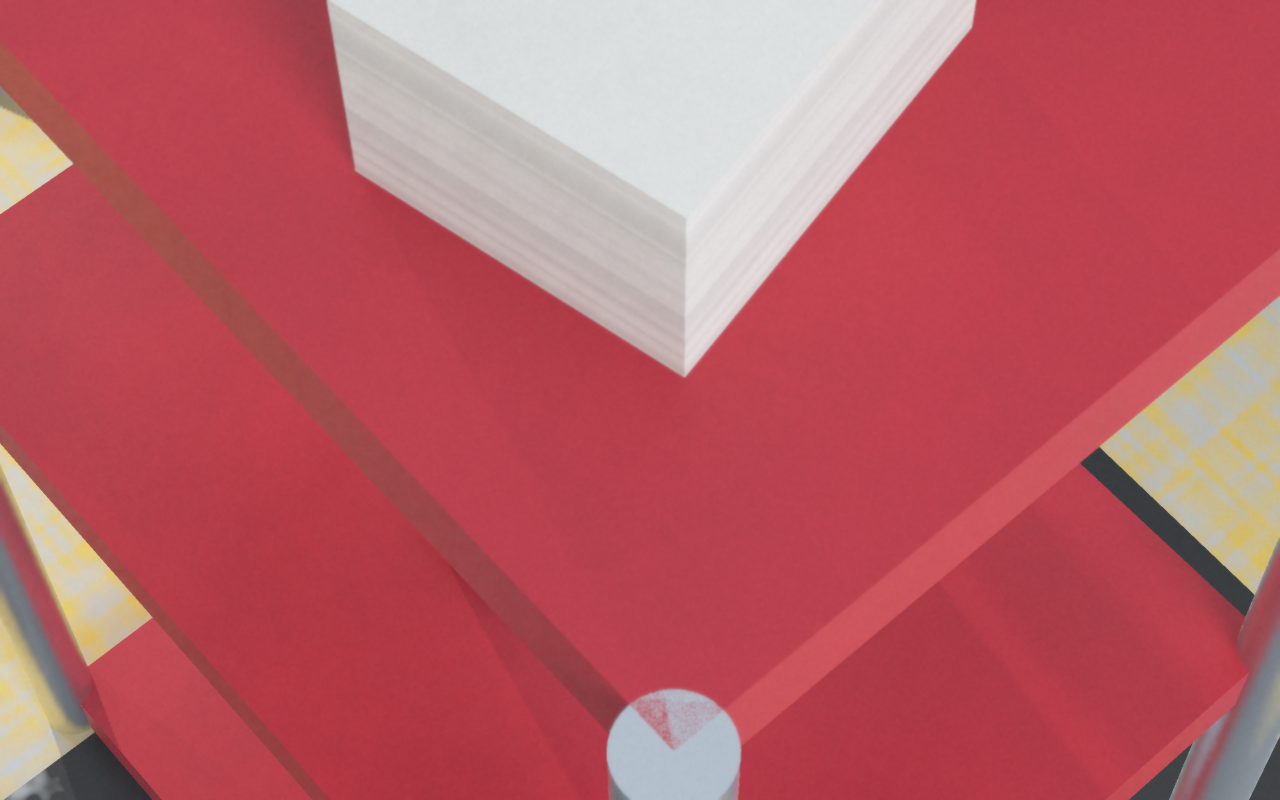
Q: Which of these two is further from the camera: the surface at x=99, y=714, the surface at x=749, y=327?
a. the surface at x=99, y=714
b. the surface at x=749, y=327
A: a
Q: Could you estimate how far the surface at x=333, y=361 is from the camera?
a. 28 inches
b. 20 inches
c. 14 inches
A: c
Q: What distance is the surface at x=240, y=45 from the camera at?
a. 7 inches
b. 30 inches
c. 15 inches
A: c
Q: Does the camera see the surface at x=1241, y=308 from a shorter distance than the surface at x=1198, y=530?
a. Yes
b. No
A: a
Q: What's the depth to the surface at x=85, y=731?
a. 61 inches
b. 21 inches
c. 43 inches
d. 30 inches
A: d
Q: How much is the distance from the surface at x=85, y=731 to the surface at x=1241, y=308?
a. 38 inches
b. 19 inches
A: b
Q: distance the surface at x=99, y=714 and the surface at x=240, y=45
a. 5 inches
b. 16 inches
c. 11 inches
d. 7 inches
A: b
